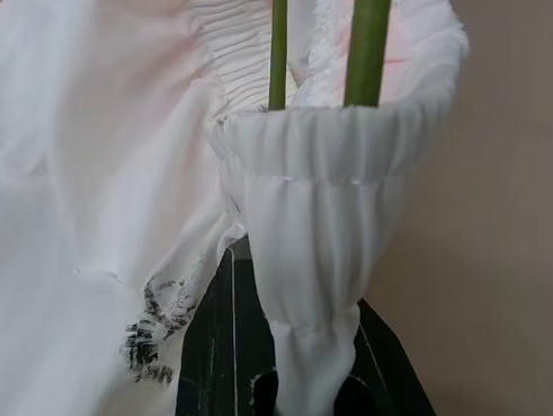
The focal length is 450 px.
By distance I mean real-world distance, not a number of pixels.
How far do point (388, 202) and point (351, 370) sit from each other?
2.5 centimetres

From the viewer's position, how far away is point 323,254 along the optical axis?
6.6 cm

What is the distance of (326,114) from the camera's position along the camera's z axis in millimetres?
62

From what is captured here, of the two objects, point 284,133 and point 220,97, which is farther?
point 220,97

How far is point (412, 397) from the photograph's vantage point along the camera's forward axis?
62mm

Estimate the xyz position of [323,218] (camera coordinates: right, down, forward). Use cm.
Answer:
(0.7, 0.2, 6.6)

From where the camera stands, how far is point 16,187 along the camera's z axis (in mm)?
180

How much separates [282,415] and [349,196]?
0.106 feet

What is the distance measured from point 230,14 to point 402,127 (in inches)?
3.76

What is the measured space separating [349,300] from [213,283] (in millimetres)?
23

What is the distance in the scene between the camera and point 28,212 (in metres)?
0.174

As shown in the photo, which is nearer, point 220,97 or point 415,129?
point 415,129

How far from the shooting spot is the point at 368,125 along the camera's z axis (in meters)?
0.062

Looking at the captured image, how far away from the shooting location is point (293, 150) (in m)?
0.065

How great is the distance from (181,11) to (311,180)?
9.9 centimetres

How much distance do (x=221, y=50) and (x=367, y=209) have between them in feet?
0.303

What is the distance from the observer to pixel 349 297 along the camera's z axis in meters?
0.067

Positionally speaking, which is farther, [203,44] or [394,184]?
[203,44]

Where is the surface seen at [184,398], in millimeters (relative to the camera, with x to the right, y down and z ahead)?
(-13, 26, 59)

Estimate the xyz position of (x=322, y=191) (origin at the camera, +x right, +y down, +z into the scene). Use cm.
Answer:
(0.7, -0.2, 6.6)

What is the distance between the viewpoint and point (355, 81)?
0.071 metres
